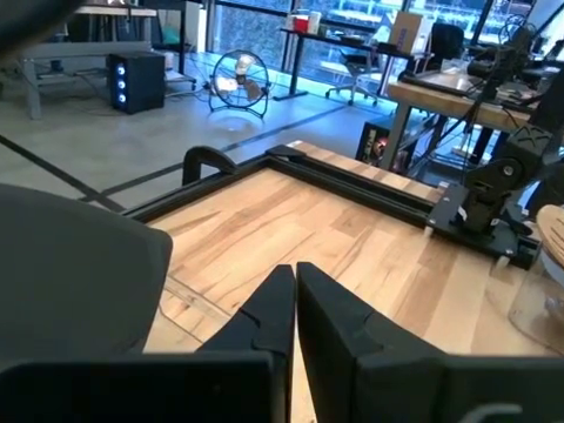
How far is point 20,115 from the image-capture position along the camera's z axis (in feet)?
9.72

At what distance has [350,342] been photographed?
0.06 meters

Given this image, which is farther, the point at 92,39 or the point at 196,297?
the point at 92,39

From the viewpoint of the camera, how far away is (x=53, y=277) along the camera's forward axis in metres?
0.22

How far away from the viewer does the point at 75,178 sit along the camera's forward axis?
2235 mm

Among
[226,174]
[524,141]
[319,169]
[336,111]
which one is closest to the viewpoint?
[524,141]

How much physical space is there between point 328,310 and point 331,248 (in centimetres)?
45.2

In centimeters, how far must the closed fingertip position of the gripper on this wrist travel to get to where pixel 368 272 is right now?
39.9

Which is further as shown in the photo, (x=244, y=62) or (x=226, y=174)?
(x=244, y=62)

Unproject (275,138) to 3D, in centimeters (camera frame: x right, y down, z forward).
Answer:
(-6.2, -64.6, 336.0)

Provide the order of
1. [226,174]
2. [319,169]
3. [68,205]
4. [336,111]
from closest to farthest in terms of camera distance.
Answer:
[68,205] → [226,174] → [319,169] → [336,111]

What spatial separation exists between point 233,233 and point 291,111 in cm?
386.2

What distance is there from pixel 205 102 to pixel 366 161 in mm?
2174

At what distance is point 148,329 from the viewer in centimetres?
24.2

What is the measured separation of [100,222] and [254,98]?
3.87 metres

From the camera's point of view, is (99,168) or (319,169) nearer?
(319,169)

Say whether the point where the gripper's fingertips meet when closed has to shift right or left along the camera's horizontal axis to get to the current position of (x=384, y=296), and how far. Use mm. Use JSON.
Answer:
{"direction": "right", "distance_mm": 116}

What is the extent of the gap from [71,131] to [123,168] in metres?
0.80

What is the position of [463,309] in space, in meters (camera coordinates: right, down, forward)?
(0.213, 0.115, 0.455)

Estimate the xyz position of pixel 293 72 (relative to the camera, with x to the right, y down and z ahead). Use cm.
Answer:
(12.6, -165.9, 455.8)

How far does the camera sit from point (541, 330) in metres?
0.44

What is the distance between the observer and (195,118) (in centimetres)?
356.3

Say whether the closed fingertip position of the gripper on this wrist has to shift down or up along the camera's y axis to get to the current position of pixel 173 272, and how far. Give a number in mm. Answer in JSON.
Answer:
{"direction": "down", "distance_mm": 49}

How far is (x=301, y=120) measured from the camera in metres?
3.95

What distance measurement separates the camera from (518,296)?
0.48m

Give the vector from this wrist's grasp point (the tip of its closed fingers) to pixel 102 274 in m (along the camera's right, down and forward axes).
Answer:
(-0.117, 0.019, 0.123)

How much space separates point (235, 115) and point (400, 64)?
5.562 ft
